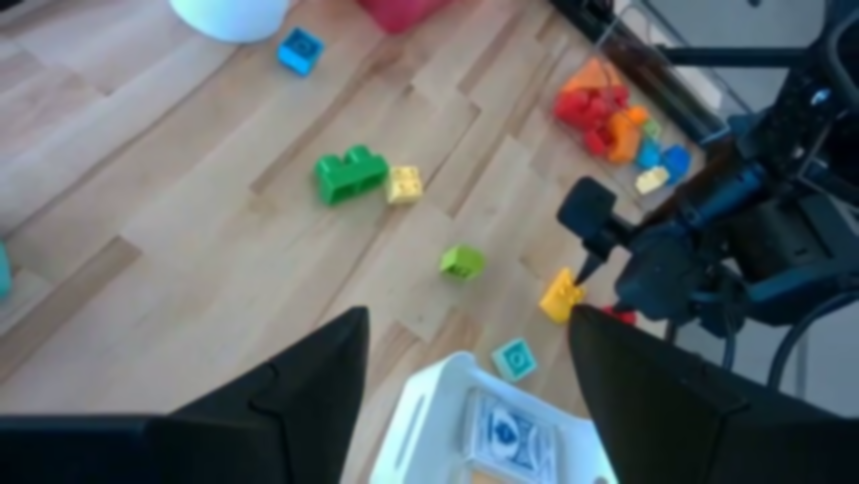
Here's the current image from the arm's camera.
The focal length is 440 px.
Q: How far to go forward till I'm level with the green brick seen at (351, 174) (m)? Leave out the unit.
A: 0.304
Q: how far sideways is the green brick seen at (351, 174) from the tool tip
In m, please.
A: 0.086 left
